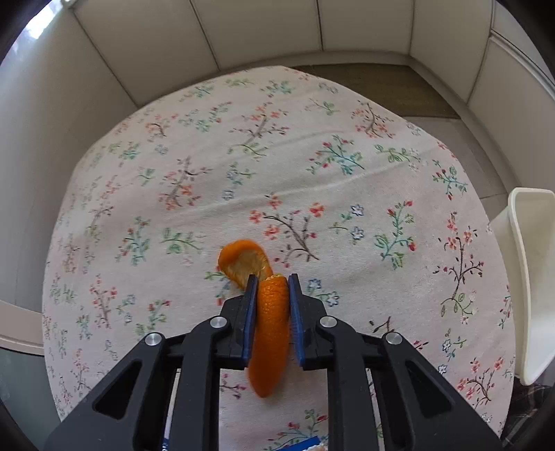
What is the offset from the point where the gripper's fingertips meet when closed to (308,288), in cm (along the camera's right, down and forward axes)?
(2.1, 0.1, 0.2)

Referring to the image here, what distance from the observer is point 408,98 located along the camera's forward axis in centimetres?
52.8

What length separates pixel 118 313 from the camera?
0.485 ft

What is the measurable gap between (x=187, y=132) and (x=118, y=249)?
0.144 meters

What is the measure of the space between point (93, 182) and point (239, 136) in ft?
0.744

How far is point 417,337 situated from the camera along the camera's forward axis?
0.103 meters

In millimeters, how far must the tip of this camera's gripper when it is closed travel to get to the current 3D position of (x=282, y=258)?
22

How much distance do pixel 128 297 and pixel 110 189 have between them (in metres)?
0.135

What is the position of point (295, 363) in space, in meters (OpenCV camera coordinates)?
(0.013, 0.083, 0.114)

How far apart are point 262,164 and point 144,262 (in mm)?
133

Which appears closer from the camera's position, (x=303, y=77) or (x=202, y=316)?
(x=202, y=316)

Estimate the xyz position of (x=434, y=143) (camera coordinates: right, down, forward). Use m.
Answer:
(0.165, -0.088, 0.160)

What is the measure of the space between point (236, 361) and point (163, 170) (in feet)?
0.620

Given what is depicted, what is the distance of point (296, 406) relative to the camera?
0.332 feet

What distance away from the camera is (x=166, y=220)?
17.1 cm

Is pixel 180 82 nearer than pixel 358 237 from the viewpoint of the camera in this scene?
No

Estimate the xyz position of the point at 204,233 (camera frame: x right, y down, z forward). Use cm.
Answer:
(-5.3, 0.3, 16.0)

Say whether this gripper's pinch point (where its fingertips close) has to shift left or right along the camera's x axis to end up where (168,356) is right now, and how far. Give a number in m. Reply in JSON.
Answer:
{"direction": "left", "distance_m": 0.040}

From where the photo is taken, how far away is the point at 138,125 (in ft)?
0.771

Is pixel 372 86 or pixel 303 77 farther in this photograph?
pixel 372 86

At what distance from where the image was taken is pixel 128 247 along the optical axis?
0.171 m

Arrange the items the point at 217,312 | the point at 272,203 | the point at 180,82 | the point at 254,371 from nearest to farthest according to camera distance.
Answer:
1. the point at 254,371
2. the point at 217,312
3. the point at 272,203
4. the point at 180,82

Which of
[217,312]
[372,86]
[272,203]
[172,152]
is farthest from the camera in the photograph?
[372,86]

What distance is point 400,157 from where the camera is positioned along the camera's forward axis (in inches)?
6.17

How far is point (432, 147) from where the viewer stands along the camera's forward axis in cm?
15.8

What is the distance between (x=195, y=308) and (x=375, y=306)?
0.122 m

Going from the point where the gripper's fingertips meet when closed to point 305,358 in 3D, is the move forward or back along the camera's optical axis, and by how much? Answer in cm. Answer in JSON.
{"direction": "back", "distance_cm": 6.6}
